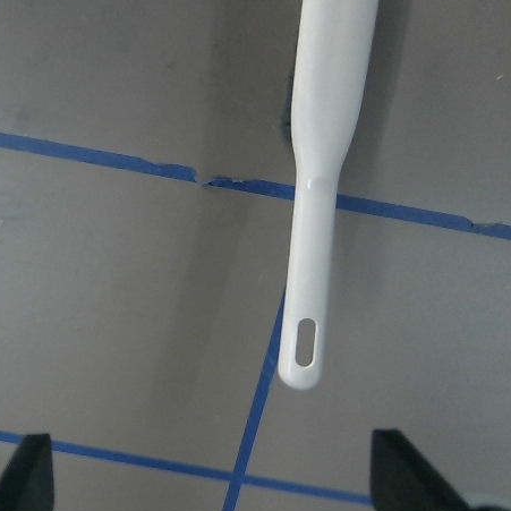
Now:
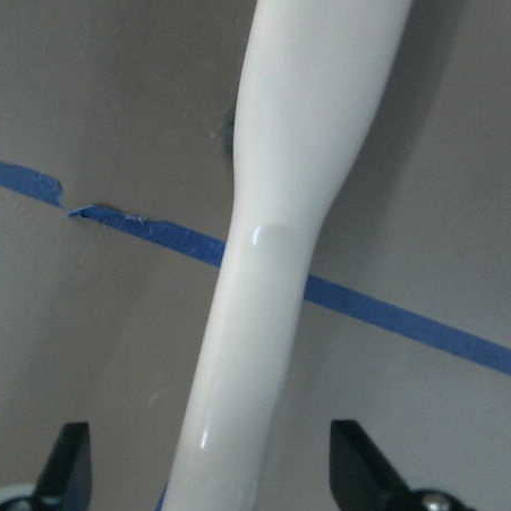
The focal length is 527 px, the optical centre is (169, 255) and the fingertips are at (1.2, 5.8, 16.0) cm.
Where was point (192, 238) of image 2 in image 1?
[270, 186]
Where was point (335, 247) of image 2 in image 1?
[351, 176]
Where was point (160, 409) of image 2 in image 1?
[265, 283]
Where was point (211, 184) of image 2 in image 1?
[277, 154]
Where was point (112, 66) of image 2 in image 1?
[215, 101]
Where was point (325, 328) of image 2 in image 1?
[352, 222]
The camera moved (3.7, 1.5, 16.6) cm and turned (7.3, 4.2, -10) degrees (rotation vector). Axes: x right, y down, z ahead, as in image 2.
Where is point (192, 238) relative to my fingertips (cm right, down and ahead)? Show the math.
In image 1: (270, 186)
Lens distortion: small
Corrected for the turn = (270, 186) rotated by (-7.3, -4.2, 10) degrees = (234, 269)
Disparity in x = 234 - 192 = 42 px
Pixels from centre = 234 - 169 = 65 px
Depth = (focal length * move right - pixels from centre * move ahead) / disparity = (527 * 3.7 - 65 * 16.6) / 42 = (1949.9 - 1079) / 42 = 870.9 / 42 = 20.7 cm
Right of the camera = (x - centre x) * depth / focal length = (192 - 169) * 20.7 / 527 = 0.9 cm
Down from the camera = (y - centre y) * depth / focal length = (238 - 255) * 20.7 / 527 = -0.7 cm
From the fingertips = (right, down, depth) - fingertips = (0.9, -0.7, 20.7) - (1.2, 5.8, 16.0) = (-0.3, -6.5, 4.7) cm
Would the fingertips close on that exact spot? no
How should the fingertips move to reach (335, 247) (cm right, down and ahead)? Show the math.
In image 1: (351, 176)
Lens distortion: small, but the point shifts too little to triangulate reliably
Estimated depth ~ 19.7 cm
Right of the camera = (x - centre x) * depth / focal length = (335 - 169) * 19.7 / 527 = 6.2 cm
Down from the camera = (y - centre y) * depth / focal length = (247 - 255) * 19.7 / 527 = -0.3 cm
From the fingertips = (right, down, depth) - fingertips = (6.2, -0.3, 19.7) - (1.2, 5.8, 16.0) = (5.0, -6.1, 3.7) cm
Would the fingertips close on that exact spot? no
